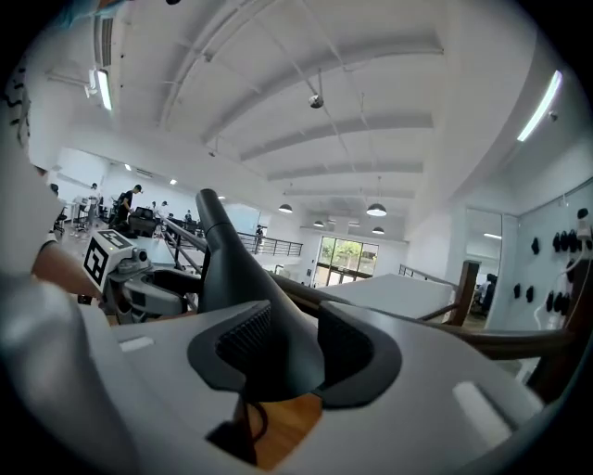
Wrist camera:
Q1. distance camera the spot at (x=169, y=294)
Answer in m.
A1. 0.13 metres

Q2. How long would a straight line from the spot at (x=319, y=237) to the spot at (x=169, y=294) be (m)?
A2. 6.85 metres

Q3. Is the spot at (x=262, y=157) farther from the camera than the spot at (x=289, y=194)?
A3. no

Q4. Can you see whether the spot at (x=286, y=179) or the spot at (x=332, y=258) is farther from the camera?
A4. the spot at (x=332, y=258)

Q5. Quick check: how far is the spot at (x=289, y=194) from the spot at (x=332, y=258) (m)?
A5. 3.61 metres

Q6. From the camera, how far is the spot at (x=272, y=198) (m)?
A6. 5.99 metres

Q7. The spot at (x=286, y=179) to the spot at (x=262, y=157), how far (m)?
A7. 1.30 metres

